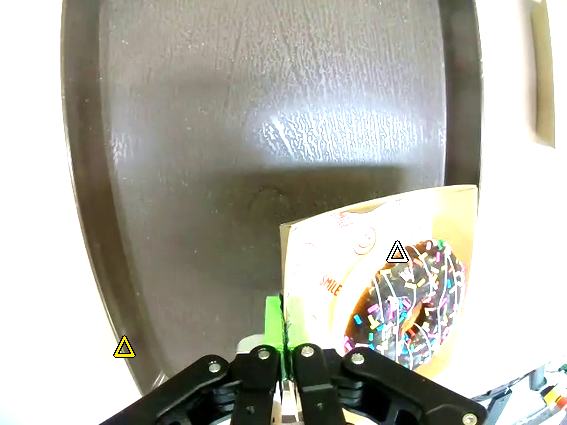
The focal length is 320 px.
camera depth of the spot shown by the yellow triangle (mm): 229
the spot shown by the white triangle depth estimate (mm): 164
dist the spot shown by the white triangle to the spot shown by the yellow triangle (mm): 222
